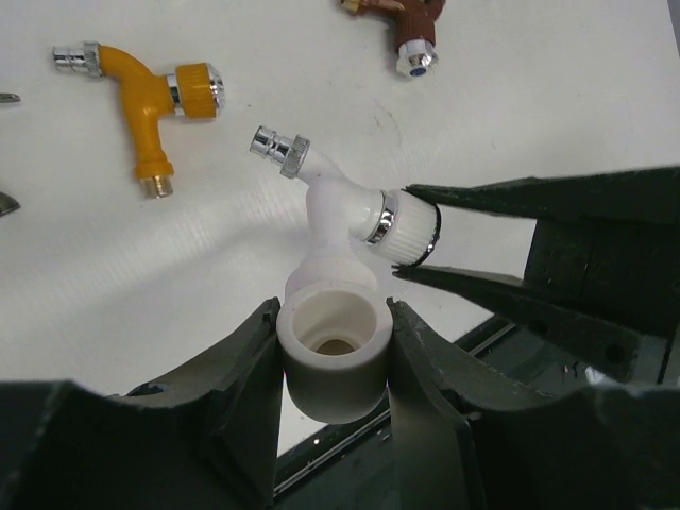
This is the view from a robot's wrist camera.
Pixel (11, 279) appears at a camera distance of 0.278 meters.
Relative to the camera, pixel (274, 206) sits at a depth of 0.352 meters.
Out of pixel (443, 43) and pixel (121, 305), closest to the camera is pixel (121, 305).
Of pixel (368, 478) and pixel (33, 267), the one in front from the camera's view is pixel (33, 267).
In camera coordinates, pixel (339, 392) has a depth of 0.116 meters.
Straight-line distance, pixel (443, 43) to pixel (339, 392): 0.409 meters.
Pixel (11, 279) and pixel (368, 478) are 0.333 meters apart.
